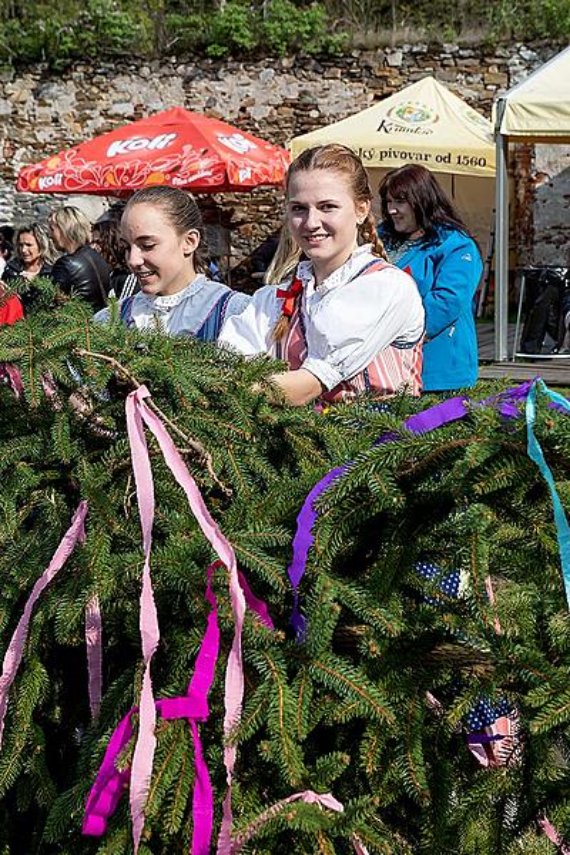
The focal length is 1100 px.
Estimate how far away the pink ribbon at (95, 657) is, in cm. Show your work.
Edge pixels: (92, 596), (95, 718)
True size: about 20.0 cm
Apparent size = sqrt((95 - 92)^2 + (718 - 596)^2) = 122 px
Depth = focal length * true size / apparent size = 1100 * 20.0 / 122 = 180.3 cm
